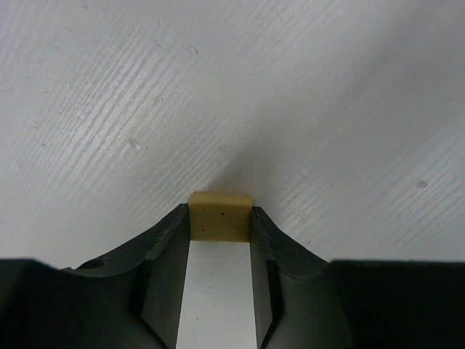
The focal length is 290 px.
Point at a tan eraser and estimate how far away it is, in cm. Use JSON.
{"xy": [220, 216], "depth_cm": 14.0}
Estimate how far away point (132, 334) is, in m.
0.07
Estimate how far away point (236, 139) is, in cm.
13.7
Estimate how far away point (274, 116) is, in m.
0.13
